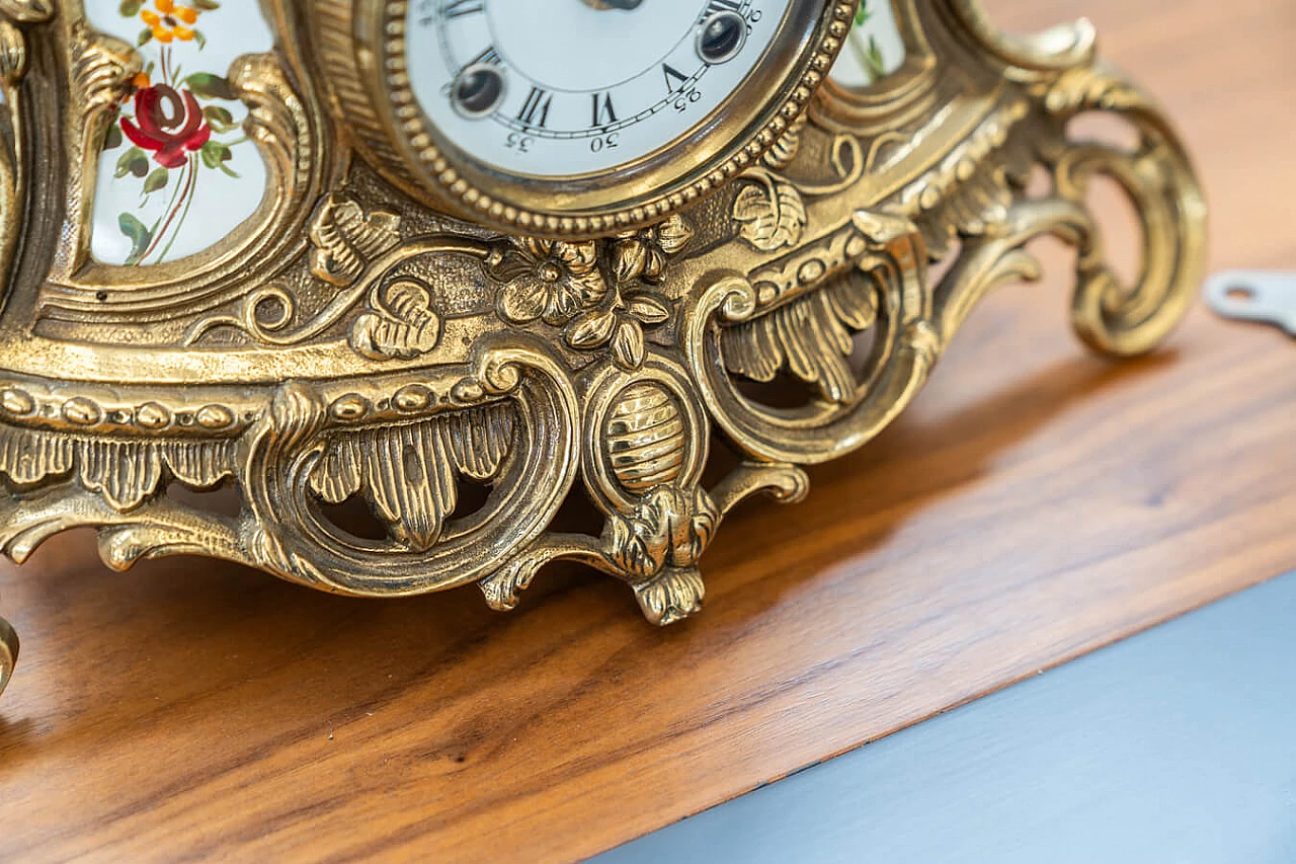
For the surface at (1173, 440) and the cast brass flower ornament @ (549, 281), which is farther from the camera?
In terms of distance to the camera, between the surface at (1173, 440) and the cast brass flower ornament @ (549, 281) the larger belongs to the surface at (1173, 440).
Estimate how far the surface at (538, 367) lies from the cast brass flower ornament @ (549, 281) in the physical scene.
distance from the cast brass flower ornament @ (549, 281) to the surface at (538, 367) is roughly 1.9cm
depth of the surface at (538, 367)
Seen from the camera, the surface at (538, 367) lies at a depth of 49.9cm.
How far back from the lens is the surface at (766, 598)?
The surface at (766, 598) appears at a camera distance of 53.9cm.
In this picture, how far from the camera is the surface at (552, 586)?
From the look of it, the surface at (552, 586) is 54.1cm from the camera.
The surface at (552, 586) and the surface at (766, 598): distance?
A string stretched from the surface at (552, 586) to the surface at (766, 598) would measure 5.0cm.
